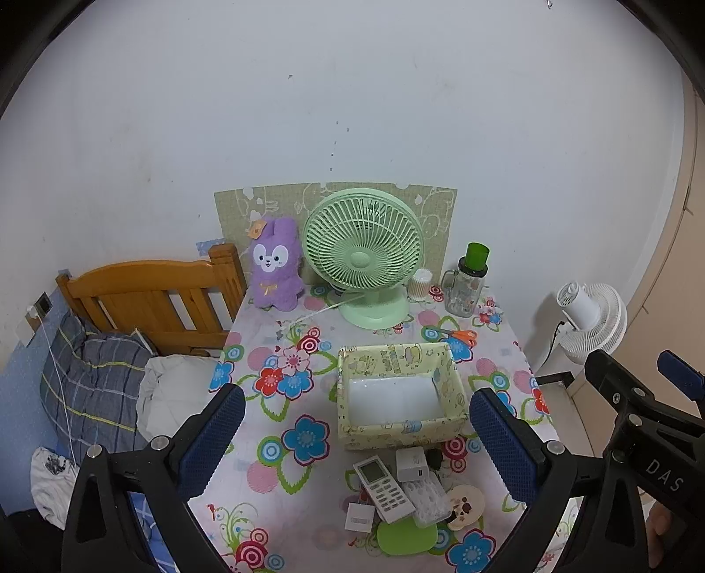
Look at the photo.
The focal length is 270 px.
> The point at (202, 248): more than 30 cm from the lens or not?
yep
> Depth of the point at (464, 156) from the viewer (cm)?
around 53.2 cm
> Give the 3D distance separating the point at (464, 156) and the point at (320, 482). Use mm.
around 732 mm
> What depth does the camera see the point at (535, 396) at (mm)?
around 477 mm
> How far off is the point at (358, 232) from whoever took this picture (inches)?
around 16.7 in
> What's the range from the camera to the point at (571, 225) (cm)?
around 63.2 cm
